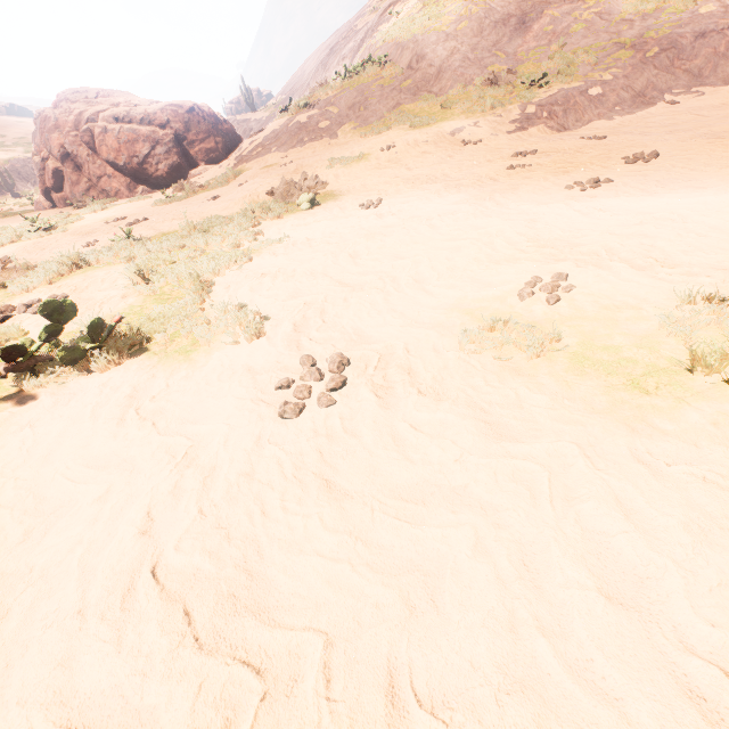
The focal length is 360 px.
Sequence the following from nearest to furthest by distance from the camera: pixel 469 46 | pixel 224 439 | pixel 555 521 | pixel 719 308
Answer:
pixel 555 521 → pixel 224 439 → pixel 719 308 → pixel 469 46

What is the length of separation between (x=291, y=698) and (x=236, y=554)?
61 centimetres

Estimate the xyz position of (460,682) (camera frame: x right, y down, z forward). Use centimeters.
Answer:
(30, 98, 112)

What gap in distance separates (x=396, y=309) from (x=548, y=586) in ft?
8.20

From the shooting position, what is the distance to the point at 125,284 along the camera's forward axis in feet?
17.8

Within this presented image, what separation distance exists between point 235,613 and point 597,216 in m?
5.58

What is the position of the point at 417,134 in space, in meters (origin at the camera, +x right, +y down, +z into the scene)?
(1.60, -6.93, 11.01)

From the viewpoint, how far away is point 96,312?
182 inches

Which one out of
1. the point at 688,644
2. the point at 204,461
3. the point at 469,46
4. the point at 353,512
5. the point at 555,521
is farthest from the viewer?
the point at 469,46

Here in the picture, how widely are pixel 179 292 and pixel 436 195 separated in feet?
16.5

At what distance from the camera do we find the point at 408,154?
10.3m

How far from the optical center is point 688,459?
63.7 inches

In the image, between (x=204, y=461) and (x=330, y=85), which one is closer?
(x=204, y=461)

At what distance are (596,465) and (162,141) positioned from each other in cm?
2042

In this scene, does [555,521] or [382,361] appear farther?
[382,361]

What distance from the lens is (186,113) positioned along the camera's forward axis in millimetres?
16375

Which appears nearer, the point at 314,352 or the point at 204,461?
the point at 204,461

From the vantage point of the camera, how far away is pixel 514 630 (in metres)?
1.21

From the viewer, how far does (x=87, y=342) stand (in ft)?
11.2

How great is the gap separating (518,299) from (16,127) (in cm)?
9113

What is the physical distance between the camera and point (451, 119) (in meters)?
12.1

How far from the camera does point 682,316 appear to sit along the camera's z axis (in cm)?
247

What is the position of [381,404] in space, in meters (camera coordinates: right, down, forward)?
(0.10, 0.26, 2.31)
